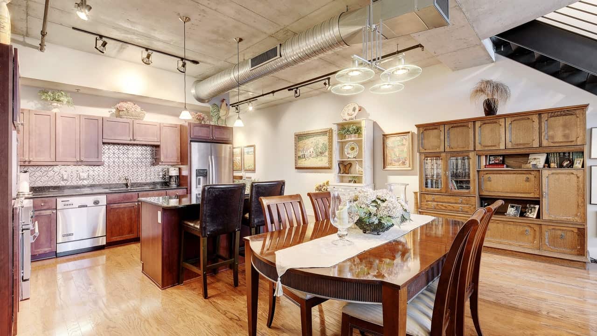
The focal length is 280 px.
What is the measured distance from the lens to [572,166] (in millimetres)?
3443

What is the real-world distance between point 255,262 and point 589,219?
458cm

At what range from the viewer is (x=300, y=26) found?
3672 millimetres

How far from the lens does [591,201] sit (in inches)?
143

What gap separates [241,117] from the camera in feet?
28.9

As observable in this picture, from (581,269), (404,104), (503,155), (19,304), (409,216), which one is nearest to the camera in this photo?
(409,216)

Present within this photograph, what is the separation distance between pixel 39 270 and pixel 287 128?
17.6 feet

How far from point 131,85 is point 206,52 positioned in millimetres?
1583

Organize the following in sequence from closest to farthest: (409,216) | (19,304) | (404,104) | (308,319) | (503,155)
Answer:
(308,319) < (409,216) < (19,304) < (503,155) < (404,104)

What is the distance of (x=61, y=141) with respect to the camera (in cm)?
434

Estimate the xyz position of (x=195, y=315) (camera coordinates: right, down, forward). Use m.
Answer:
(-0.88, 1.25, 2.37)

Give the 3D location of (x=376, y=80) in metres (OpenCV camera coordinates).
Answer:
(1.54, -1.73, 5.53)

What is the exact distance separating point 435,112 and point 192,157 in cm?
454

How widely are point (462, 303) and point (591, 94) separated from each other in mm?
3867

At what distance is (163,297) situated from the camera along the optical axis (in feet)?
8.87

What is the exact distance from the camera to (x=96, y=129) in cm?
466

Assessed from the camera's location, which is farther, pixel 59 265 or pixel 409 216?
pixel 59 265

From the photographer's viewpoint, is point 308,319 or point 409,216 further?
point 409,216

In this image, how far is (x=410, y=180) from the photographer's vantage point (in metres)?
5.10

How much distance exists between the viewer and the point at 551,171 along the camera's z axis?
3.52 m

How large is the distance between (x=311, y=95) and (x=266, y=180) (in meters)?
2.81

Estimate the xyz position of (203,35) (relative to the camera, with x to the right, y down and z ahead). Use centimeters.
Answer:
(-134, -185, 391)

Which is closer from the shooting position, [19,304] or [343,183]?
[19,304]
